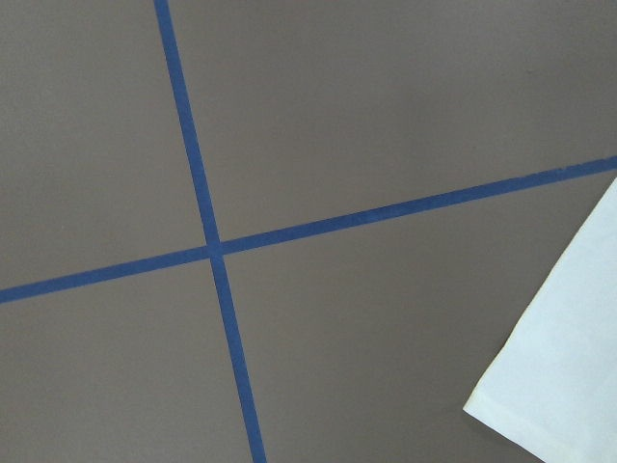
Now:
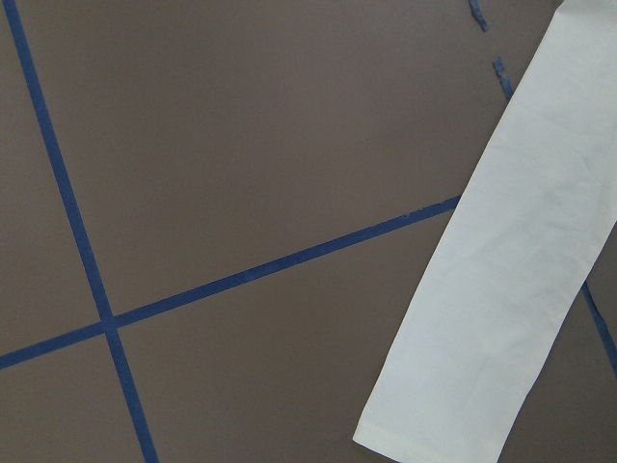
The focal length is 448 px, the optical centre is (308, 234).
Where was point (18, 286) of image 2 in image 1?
[123, 196]
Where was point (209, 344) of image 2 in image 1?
[320, 286]
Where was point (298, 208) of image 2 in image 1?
[437, 145]
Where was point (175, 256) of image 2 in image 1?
[293, 183]
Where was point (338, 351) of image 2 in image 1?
[461, 313]
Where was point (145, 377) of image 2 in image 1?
[248, 311]
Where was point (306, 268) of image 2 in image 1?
[436, 215]
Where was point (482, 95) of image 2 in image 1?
out of view
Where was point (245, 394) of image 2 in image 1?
[352, 344]
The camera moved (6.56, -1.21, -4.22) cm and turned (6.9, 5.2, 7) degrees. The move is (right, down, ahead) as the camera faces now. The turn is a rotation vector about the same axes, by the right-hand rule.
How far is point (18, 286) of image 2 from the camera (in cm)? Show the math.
In image 1: (123, 196)
Lens distortion: small
Without the rotation = (123, 196) rotated by (-6.9, -5.2, -7) degrees = (73, 276)
Disparity in x = 73 − 18 = 55 px
Pixels from centre = 73 − 308 = -235 px
Depth = (focal length × move right − pixels from centre × move ahead) / disparity = (448 × 6.56 − (-235) × (-4.22)) / 55 = (2938.88 − 991.7) / 55 = 1947.18 / 55 = 35.4 cm
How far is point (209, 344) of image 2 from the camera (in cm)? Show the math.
In image 1: (320, 286)
Lens distortion: small
Without the rotation = (320, 286) rotated by (-6.9, -5.2, -7) degrees = (289, 342)
Disparity in x = 289 − 209 = 80 px
Pixels from centre = 289 − 308 = -19 px
Depth = (focal length × move right − pixels from centre × move ahead) / disparity = (448 × 6.56 − (-19) × (-4.22)) / 80 = (2938.88 − 80.18) / 80 = 2858.7 / 80 = 35.7 cm
